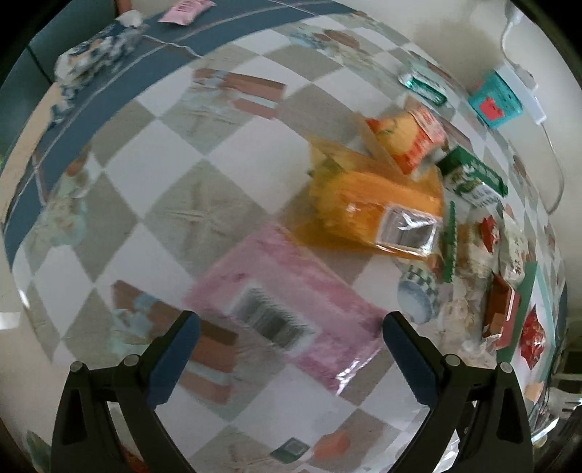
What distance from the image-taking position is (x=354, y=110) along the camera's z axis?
0.166 m

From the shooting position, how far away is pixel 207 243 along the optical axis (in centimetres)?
13.0

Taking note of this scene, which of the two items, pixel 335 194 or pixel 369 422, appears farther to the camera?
pixel 369 422

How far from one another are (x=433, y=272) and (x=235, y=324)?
0.152 metres

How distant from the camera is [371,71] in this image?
7.25 inches

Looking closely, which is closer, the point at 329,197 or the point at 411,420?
the point at 329,197

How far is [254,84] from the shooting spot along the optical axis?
0.155 m

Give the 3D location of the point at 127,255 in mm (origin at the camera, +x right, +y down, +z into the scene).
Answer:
(-108, 4, 120)

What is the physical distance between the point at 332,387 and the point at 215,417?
0.267ft

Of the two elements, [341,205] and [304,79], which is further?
[304,79]

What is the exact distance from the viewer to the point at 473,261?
14.0 centimetres

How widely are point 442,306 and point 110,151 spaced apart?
1.000ft

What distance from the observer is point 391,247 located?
117 millimetres

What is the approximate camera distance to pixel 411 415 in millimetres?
132

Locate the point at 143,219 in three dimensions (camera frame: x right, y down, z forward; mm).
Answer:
(-98, -21, 125)

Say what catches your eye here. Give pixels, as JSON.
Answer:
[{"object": "pink packet", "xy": [287, 298]}]

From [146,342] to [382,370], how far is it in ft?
0.534

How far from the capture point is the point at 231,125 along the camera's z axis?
14.5cm
